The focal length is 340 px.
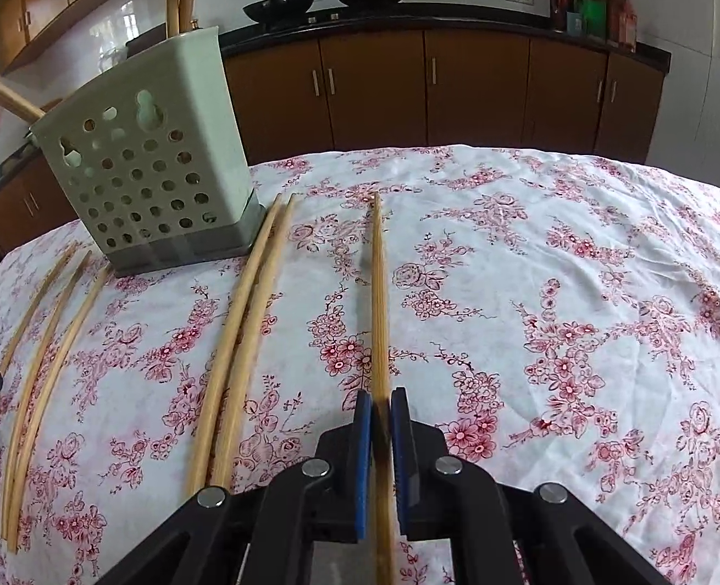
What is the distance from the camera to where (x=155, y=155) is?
0.15 m

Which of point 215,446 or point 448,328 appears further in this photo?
point 448,328

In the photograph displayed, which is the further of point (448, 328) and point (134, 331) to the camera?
point (134, 331)

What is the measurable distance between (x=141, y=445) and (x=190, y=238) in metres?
0.12

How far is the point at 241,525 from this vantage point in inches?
2.43

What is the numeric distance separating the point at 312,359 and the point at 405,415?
2.22 inches

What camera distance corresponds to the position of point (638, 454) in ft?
0.29

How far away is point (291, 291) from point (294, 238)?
4.6 centimetres

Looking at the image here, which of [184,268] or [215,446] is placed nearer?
[215,446]

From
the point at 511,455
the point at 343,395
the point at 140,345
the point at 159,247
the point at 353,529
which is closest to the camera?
the point at 353,529

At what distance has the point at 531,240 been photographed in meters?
0.18

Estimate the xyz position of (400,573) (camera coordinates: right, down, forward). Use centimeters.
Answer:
(1.1, 8.8, 7.9)

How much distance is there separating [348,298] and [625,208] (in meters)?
0.24

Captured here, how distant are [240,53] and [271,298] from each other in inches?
48.40

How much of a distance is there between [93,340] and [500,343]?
0.770ft

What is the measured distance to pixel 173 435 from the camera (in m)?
0.12

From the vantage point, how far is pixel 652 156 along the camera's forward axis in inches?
41.90

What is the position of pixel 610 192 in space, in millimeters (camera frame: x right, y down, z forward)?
(213, -91, 225)

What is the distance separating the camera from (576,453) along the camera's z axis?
0.10m

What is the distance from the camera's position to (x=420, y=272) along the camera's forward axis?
0.17 metres

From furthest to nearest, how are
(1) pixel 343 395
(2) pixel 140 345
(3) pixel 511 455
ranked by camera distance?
(2) pixel 140 345 → (1) pixel 343 395 → (3) pixel 511 455

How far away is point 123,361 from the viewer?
0.15m

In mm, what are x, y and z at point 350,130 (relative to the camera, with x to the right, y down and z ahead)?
(-41, -618, 1193)
